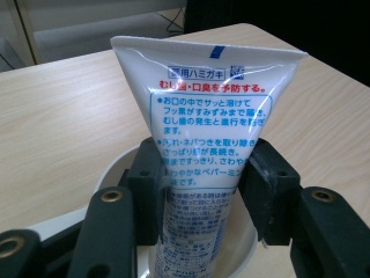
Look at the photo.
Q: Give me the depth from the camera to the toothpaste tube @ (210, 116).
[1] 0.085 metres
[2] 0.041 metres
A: 1
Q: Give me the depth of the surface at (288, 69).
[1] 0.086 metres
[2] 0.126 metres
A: 1
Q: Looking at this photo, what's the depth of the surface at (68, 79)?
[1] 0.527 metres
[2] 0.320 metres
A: 2
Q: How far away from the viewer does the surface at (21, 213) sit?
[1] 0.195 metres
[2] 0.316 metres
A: 1
